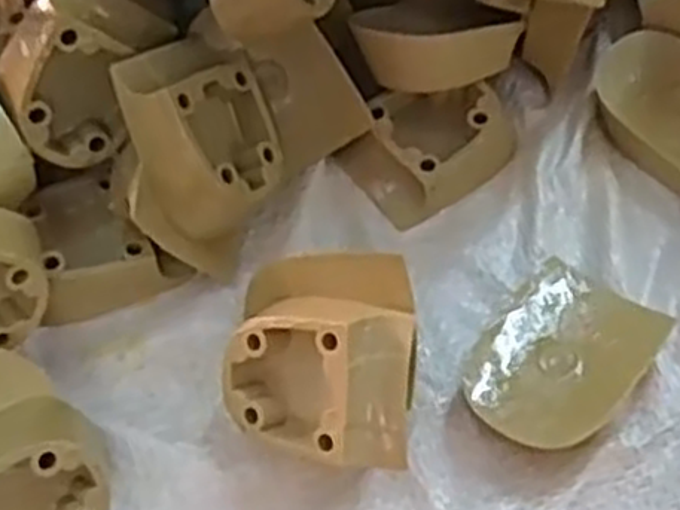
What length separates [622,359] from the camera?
0.930 feet

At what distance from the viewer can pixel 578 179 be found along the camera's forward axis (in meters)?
0.331

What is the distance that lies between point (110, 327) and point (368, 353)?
0.089m

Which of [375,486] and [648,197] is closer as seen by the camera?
[375,486]

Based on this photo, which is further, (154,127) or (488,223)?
(488,223)

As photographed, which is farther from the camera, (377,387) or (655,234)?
(655,234)

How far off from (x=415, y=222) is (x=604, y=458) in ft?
0.301

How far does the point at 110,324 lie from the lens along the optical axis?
31.0 cm

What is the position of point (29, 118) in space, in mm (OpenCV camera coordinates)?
(-87, -38, 292)

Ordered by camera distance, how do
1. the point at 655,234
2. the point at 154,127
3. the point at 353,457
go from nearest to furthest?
1. the point at 353,457
2. the point at 154,127
3. the point at 655,234

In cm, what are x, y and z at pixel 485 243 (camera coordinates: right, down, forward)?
(4.5, -0.4, 32.3)

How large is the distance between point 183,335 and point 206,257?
0.078 ft

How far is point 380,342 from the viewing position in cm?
26.0

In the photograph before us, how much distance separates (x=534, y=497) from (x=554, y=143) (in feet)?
0.391

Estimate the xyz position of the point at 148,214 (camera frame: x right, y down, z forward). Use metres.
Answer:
(-0.053, -0.011, 0.291)

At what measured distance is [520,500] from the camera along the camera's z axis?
0.895ft

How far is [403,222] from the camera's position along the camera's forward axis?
12.81 inches

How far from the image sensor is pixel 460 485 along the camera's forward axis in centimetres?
27.9

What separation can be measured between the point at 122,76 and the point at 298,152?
65 mm

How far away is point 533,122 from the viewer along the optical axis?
13.67 inches

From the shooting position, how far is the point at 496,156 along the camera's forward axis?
333mm

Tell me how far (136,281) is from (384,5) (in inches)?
4.91

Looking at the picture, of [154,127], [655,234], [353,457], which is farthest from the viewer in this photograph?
[655,234]
